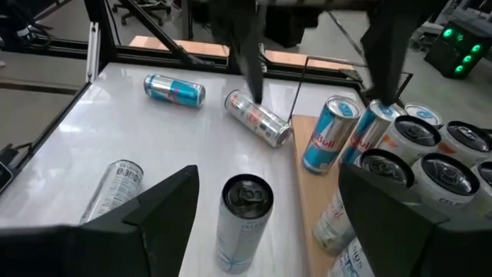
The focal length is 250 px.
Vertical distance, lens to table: 15 inches
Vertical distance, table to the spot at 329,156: 4 inches
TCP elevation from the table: 11 inches
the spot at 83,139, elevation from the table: 0 inches
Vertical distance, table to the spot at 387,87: 12 inches
